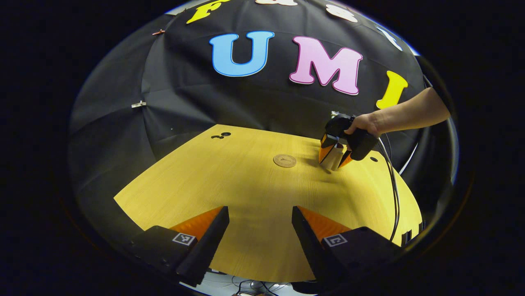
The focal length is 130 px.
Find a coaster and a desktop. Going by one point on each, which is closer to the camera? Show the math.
Coaster: at (284, 160), depth: about 48.9 cm
Desktop: at (229, 176), depth: about 38.1 cm
Compare the depths: 38.1 < 48.9
Answer: desktop
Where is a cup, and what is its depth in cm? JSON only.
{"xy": [332, 158], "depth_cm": 40.0}
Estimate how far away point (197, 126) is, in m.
0.708
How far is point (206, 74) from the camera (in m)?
0.542
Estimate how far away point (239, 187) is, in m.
0.345
